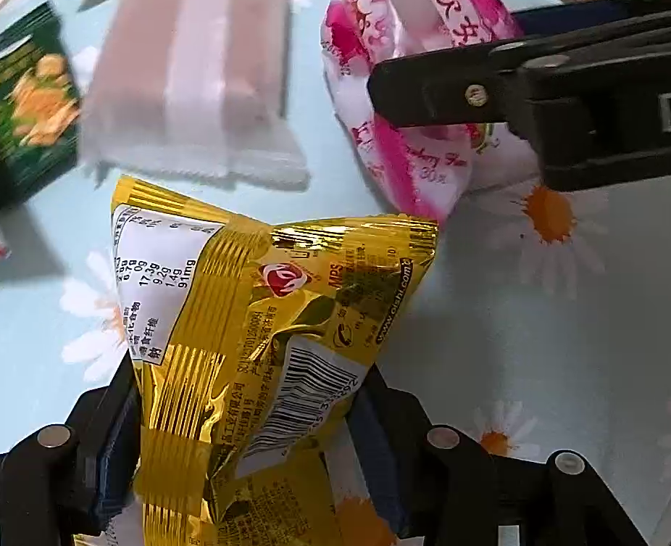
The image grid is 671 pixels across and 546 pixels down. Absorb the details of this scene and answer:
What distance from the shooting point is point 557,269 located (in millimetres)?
159

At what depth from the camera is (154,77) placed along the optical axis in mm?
140

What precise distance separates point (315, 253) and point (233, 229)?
0.066 feet

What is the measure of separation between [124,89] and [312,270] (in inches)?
4.24

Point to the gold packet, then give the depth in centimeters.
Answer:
(251, 362), 8.4 centimeters

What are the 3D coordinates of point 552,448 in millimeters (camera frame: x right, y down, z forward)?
(84, 65, 144)

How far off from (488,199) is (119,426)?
0.472 ft

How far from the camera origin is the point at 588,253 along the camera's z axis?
0.531 ft

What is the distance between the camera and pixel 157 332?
0.086 metres

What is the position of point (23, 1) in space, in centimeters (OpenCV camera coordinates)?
(-17.7, -16.2, 17.8)

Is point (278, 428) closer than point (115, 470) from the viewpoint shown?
No

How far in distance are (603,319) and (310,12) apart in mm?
181

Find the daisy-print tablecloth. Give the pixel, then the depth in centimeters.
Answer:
[577,305], 15.6 centimeters

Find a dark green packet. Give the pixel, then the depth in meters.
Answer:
(24, 99), 0.145 meters

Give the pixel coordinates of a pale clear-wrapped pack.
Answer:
(190, 51)

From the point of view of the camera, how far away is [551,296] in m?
0.156

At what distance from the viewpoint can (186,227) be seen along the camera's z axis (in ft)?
0.316

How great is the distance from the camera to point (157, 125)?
0.145m

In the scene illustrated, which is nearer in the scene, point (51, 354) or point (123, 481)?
point (123, 481)

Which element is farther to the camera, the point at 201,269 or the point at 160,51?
the point at 160,51

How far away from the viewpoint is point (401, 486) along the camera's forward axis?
0.075 m
